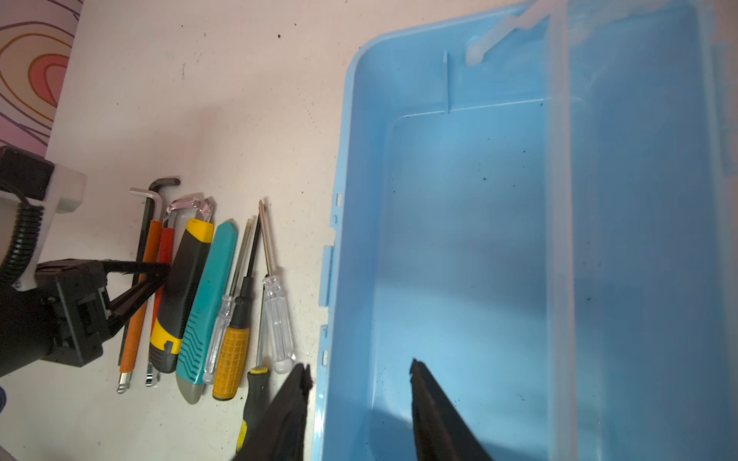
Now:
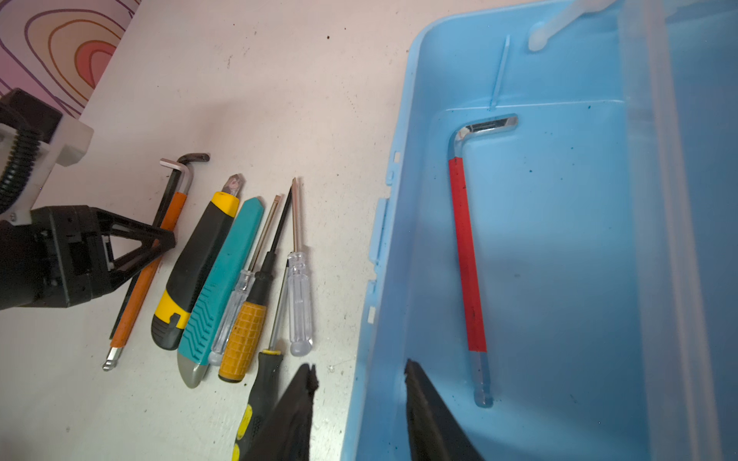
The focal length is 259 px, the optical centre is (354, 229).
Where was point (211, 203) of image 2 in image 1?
[186, 231]
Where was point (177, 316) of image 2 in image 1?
[170, 343]
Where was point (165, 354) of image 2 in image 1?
[165, 376]
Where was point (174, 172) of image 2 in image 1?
[148, 200]
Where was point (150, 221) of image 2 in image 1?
[134, 253]
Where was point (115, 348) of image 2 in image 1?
[125, 373]
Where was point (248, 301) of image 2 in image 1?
[230, 326]
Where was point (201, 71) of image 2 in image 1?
[157, 84]
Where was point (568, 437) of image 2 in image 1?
[516, 430]
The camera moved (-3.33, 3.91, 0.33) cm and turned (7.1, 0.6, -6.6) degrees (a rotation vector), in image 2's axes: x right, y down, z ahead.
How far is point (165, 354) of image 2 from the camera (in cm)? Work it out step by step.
Match in image 1: (165, 376)
Lens distortion: small, but non-square pixels can throw off triangulation
Depth by eye: about 24.4 cm
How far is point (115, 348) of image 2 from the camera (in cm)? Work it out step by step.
Match in image 1: (125, 373)
Lens distortion: small, but non-square pixels can throw off triangulation
Depth by eye: about 25.6 cm
